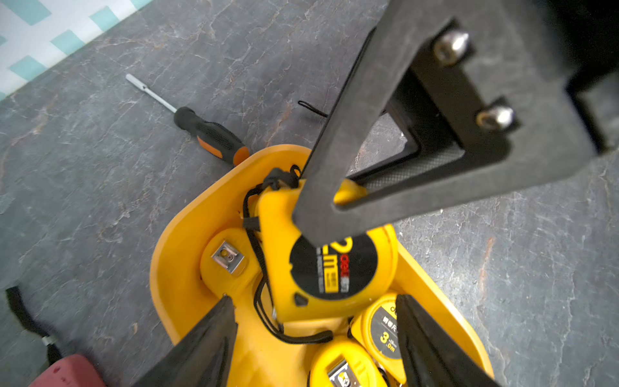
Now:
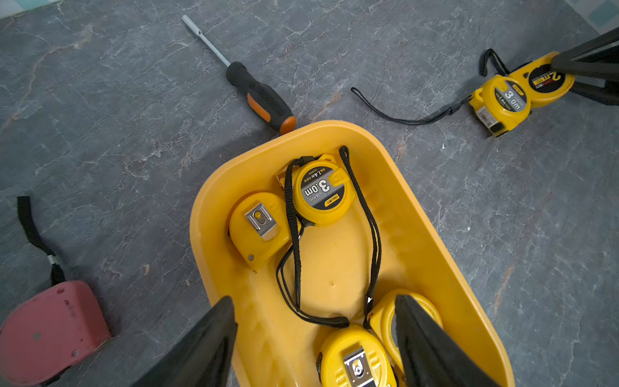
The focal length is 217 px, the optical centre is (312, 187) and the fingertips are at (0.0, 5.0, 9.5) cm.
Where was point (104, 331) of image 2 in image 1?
out of view
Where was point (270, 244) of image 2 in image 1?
[240, 278]
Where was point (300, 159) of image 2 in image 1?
[256, 187]
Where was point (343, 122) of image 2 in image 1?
[284, 145]
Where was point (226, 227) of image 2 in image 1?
[197, 271]
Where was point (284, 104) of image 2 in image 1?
[232, 136]
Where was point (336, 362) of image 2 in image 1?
[322, 379]
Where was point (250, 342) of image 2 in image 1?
[238, 376]
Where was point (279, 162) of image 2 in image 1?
[236, 195]
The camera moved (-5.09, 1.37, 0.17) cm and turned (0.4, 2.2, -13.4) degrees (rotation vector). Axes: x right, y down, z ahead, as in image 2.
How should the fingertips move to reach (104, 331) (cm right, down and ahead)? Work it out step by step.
Match in image 1: out of view, so can't triangulate
Depth by eye ~ 17.5 cm
Right of the camera ~ -16.9 cm
Down from the camera ~ 10.9 cm
From the fingertips = (right, down, depth) - fingertips = (-16.9, 10.9, 17.5) - (0.0, 5.0, 9.5) = (-16.9, 5.9, 8.0) cm
Between the fingers? no
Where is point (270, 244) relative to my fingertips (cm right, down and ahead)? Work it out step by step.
Match in image 1: (240, 278)
Lens distortion: small
Corrected for the turn = (240, 278) rotated by (-0.4, -2.2, 13.4) degrees = (211, 261)
Disparity in x = 211 - 270 = -59 px
Pixels from centre = 211 - 312 = -101 px
Depth = (focal length * move right - pixels from centre * move ahead) / disparity = (217 * (-5.09) - (-101) * 0.17) / (-59) = (-1104.53 - (-17.17)) / (-59) = -1087.36 / (-59) = 18.4 cm
Right of the camera ~ -3.6 cm
Down from the camera ~ 4.5 cm
From the fingertips = (right, down, depth) - fingertips = (-3.6, 4.5, 18.4) - (0.0, 5.0, 9.5) = (-3.6, -0.5, 8.9) cm
Between the fingers? no
